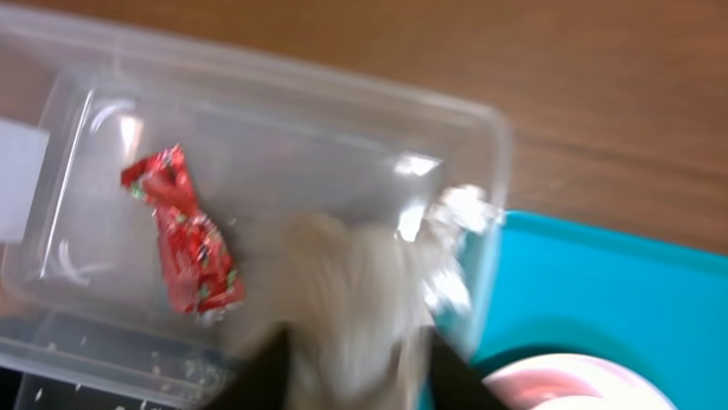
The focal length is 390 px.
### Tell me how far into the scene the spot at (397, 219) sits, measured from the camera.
0.299 m

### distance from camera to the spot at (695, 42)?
0.308 m

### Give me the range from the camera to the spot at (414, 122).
0.233 m

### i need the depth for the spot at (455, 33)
0.310 m

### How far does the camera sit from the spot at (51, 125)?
0.278 m

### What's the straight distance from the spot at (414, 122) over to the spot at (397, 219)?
0.090 m

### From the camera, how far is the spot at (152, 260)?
0.297 m

